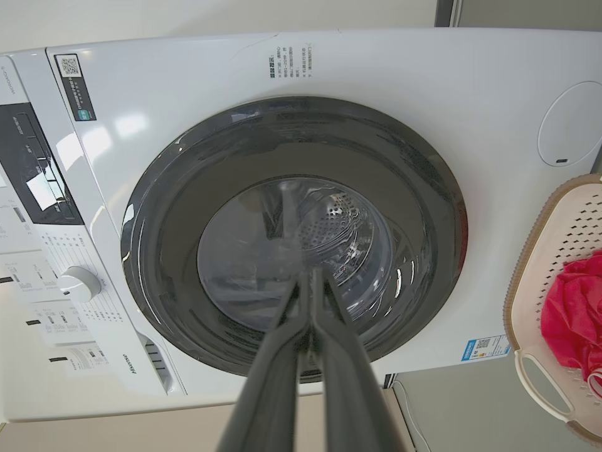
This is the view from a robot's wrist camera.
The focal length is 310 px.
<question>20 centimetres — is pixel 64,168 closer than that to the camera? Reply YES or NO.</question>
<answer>NO.</answer>
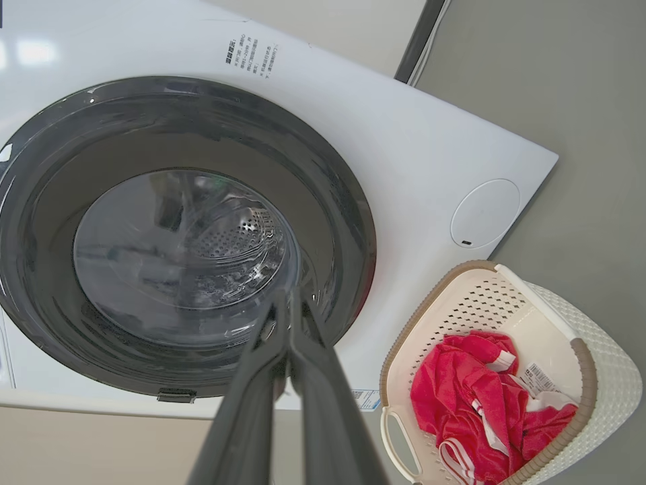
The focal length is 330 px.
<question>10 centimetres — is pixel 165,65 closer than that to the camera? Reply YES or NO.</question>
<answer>NO.</answer>
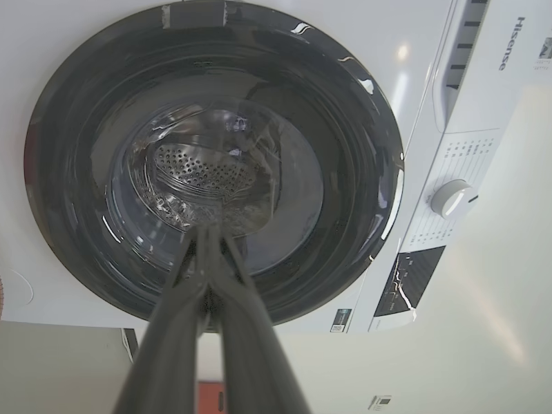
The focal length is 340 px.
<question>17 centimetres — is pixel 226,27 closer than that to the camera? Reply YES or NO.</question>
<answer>NO.</answer>
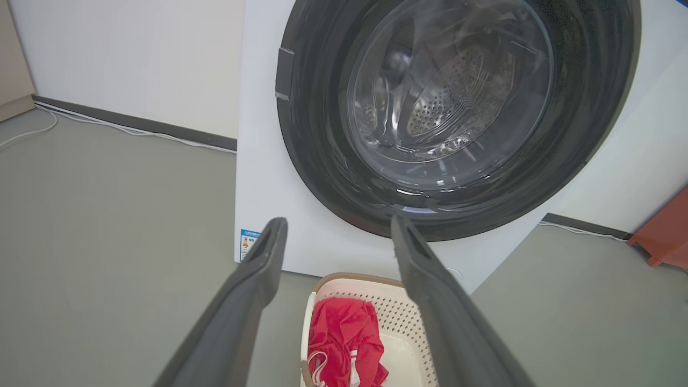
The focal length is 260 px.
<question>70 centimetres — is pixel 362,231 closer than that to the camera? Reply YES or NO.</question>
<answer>YES.</answer>
